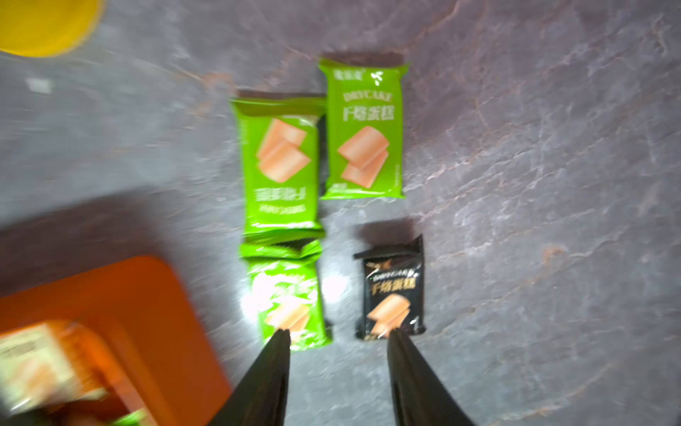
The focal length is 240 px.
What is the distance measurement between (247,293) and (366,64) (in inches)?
6.44

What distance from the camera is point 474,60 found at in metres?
0.146

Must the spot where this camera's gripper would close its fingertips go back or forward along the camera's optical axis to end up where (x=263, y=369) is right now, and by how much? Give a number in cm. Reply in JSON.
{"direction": "back", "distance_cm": 2.3}

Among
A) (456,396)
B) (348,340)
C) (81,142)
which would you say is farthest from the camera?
(456,396)

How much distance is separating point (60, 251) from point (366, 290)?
20.3cm

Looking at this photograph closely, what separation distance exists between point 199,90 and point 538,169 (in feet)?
0.738

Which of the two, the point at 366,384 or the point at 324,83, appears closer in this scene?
the point at 324,83

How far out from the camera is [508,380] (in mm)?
209

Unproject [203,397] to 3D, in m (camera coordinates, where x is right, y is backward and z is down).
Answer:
(-0.088, -0.159, 0.117)

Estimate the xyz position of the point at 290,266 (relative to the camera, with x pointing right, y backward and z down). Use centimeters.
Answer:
(-2.9, -15.4, 3.5)

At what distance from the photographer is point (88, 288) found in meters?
0.128

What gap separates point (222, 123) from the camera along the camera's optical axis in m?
0.145

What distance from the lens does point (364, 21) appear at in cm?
13.8

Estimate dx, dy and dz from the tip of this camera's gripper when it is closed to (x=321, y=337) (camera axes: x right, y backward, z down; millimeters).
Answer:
(-11, -75, 35)

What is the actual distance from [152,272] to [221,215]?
53 millimetres

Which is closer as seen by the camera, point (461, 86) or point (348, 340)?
point (461, 86)

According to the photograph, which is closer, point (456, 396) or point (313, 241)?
point (313, 241)

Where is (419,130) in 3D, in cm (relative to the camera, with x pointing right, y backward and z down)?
(5.4, -15.4, -4.6)

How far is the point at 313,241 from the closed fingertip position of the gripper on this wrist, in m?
0.066

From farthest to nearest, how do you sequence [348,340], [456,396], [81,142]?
[456,396]
[348,340]
[81,142]

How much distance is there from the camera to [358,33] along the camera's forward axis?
0.139m

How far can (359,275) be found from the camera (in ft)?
0.576

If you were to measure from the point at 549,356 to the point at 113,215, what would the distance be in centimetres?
35.1

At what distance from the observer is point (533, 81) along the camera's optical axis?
0.151 metres

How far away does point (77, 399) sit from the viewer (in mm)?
167

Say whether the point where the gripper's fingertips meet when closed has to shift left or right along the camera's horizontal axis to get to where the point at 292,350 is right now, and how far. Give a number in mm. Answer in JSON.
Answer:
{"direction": "left", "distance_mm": 32}

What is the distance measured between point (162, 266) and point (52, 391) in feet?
0.364
